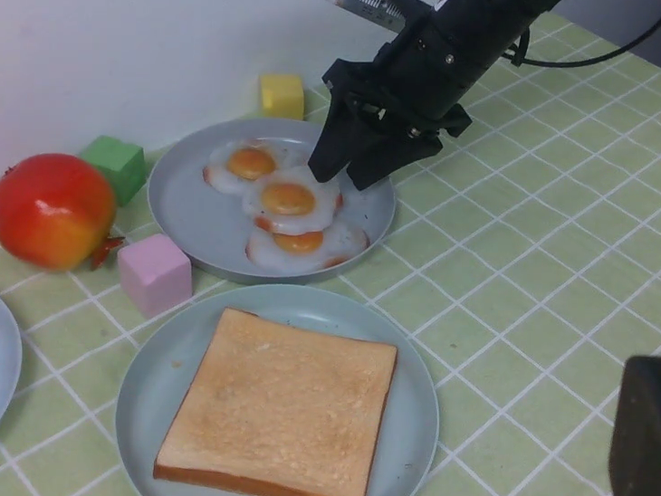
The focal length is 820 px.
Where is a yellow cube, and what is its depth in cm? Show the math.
Location: (282, 95)
Opposite edges: (259, 97), (304, 97)
Apparent size = 304 − 259 = 45 px
Actual size ≈ 4.0 cm
Depth = focal length × actual size / apparent size = 820 × 4.0 / 45 = 72.9 cm
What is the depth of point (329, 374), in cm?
49.9
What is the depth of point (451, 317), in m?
0.606
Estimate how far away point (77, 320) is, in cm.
55.4
